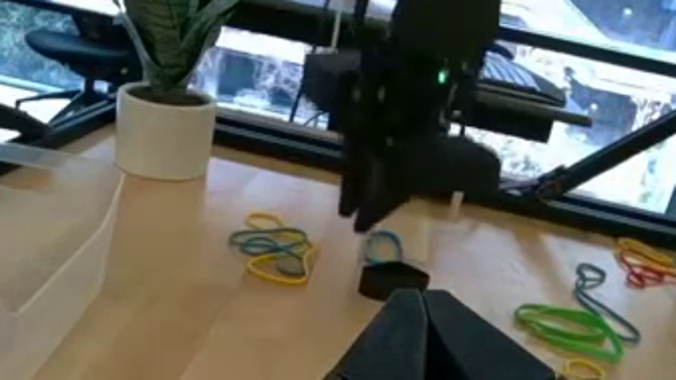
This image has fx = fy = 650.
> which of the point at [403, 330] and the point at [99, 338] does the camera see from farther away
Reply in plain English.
Between the point at [99, 338] and the point at [403, 330], the one that lies farther from the camera is the point at [99, 338].
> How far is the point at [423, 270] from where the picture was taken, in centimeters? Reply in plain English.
In camera coordinates, the point at [423, 270] has a depth of 53 centimeters.
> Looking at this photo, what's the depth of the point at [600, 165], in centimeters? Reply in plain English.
Seen from the camera, the point at [600, 165] lies at a depth of 73 centimeters.
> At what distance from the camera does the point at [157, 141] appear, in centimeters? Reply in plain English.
The point at [157, 141] has a depth from the camera of 62 centimeters.
